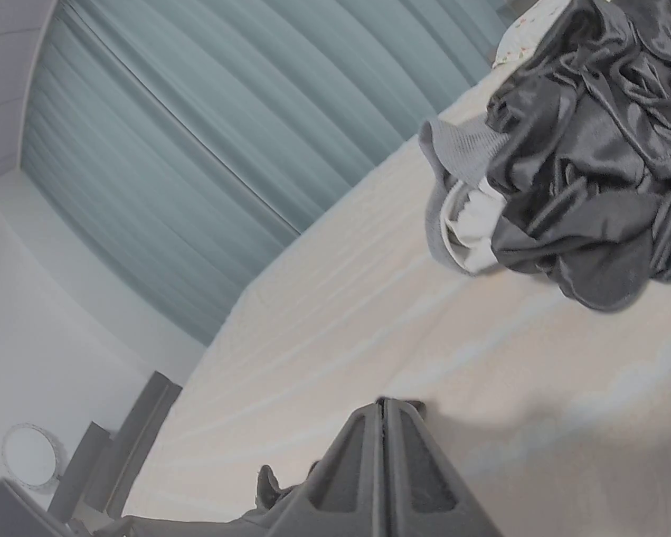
Give me the range from the camera to the spot at pixel 332,359.
[A] 174 mm [B] 592 mm [C] 321 mm
[C]
What distance separates the spot at pixel 287,93 from the camera?
[A] 1222 mm [B] 3746 mm [C] 2140 mm
[A]
Is the gap between the camera and the spot at pixel 326,177 smaller than 3000 mm?
[A] Yes [B] No
[A]
Is the spot at pixel 320,320 located more distant from the camera compared to the spot at pixel 460,40?
[A] Yes [B] No
[B]
How far away does the spot at pixel 534,85 sit from the point where this was shot?
[A] 68 mm [B] 135 mm
[B]
How far away from the viewer does the spot at pixel 589,84 sit?
[A] 585 mm [B] 336 mm [C] 194 mm [D] 111 mm
[D]
